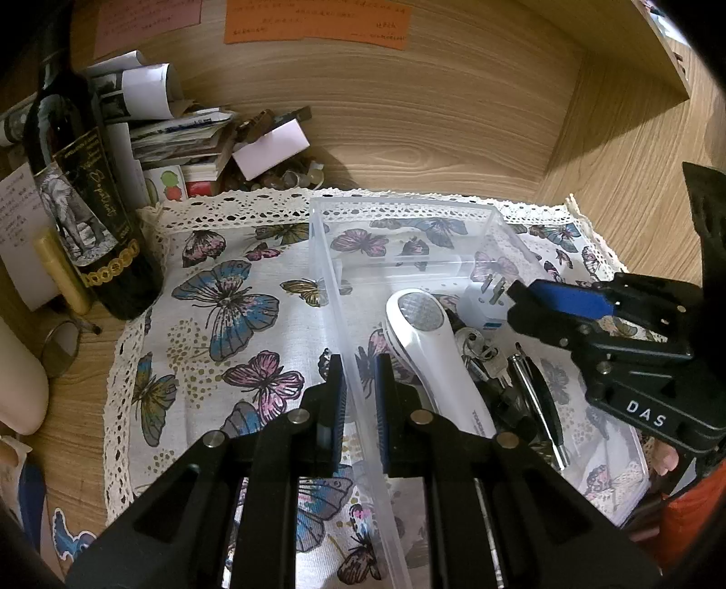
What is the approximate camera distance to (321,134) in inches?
11.72

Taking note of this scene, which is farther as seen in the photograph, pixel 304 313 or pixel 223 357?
pixel 304 313

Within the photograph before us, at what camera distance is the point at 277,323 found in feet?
0.645

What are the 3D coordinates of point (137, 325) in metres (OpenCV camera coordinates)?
(-0.190, 0.028, 0.177)

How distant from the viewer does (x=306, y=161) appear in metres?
0.289

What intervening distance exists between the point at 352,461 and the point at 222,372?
0.101 metres

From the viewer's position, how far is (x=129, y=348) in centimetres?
16.4

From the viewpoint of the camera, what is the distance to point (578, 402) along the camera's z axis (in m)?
0.178

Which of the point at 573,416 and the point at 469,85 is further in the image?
the point at 469,85

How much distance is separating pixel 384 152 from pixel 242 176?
0.188 meters

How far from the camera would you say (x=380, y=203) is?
0.193m

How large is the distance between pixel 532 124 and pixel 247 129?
41.6 centimetres

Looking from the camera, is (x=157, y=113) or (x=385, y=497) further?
(x=157, y=113)

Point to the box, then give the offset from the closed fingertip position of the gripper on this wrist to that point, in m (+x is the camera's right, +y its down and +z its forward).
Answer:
(453, 212), offset (0.073, -0.099, 0.078)

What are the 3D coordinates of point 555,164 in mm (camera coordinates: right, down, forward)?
(343, -230, 371)

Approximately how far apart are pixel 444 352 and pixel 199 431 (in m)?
0.160

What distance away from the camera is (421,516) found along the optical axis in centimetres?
12.1

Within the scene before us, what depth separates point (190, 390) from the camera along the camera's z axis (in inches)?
5.87
